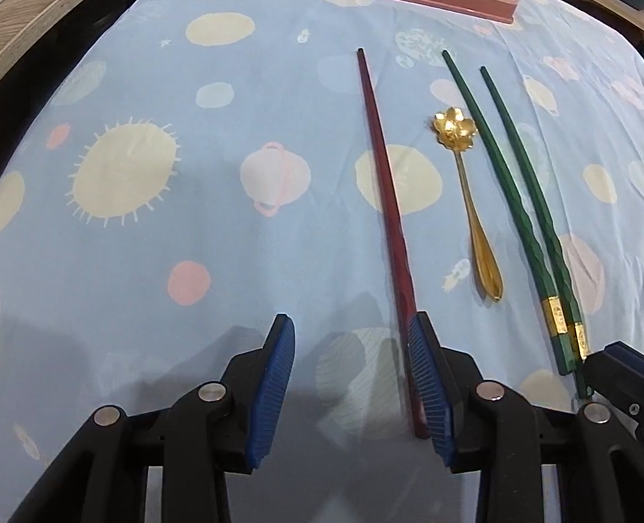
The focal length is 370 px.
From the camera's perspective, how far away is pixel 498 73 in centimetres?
23.7

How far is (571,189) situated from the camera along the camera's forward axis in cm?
19.3

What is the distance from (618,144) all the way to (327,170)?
255 mm

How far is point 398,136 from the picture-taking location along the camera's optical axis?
0.195m

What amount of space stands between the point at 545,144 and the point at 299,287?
193mm

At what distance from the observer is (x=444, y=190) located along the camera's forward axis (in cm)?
18.2

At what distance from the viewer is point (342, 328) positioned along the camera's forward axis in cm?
14.8

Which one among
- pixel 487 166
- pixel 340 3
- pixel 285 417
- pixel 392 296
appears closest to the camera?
pixel 285 417

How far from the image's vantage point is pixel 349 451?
0.417ft

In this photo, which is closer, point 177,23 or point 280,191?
point 280,191

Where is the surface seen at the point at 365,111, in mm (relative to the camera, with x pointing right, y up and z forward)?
(25, 88, 201)

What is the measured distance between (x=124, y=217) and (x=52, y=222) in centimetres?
4.7

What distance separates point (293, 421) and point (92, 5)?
369 millimetres

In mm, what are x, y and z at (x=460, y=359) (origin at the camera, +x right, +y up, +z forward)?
(37, -27, 92)

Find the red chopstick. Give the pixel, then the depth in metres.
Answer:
(392, 220), 0.170 metres

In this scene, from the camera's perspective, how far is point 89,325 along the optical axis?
0.136m

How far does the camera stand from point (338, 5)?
0.251m

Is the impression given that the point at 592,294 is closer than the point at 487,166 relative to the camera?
Yes
